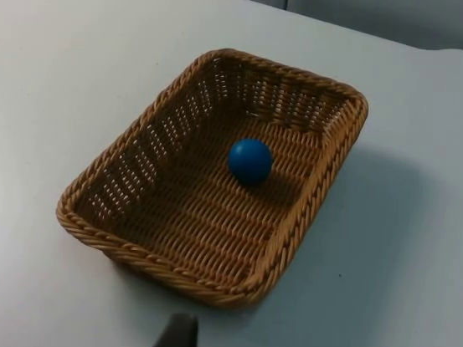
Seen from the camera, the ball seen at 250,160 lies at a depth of 50.6 cm.
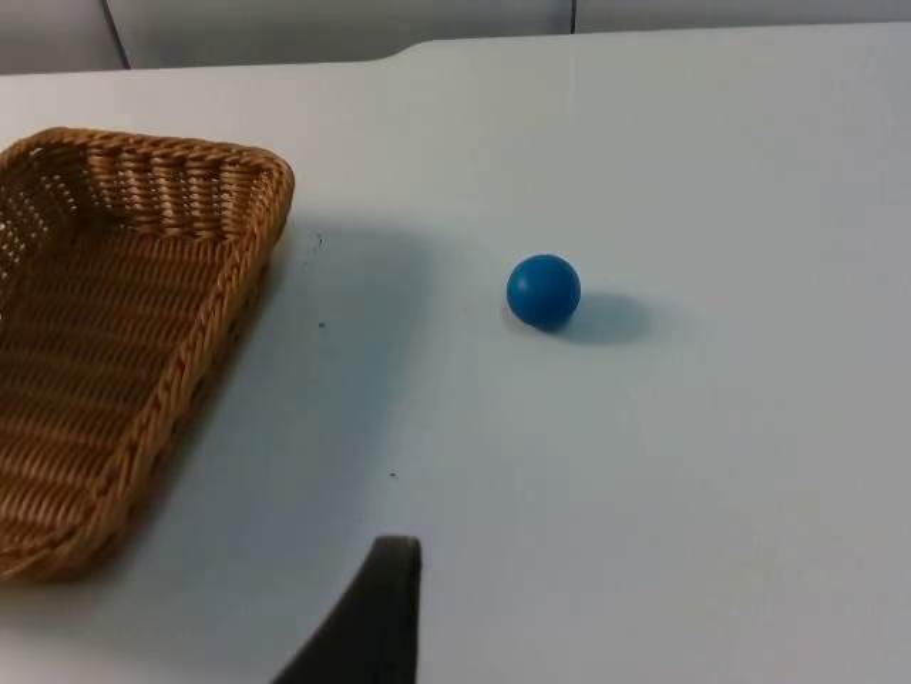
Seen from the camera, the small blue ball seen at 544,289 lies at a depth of 50.7 cm.
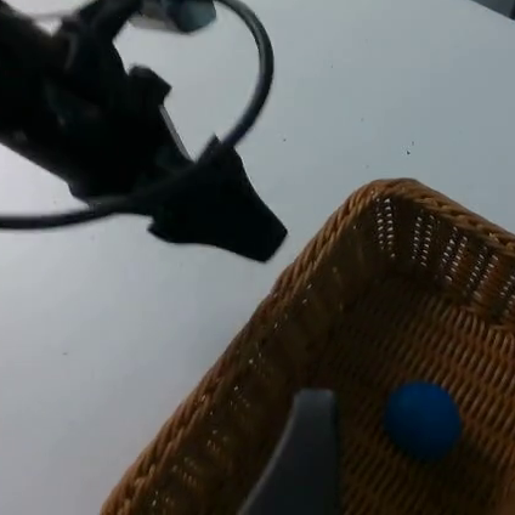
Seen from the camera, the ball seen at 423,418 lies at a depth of 43.4 cm.
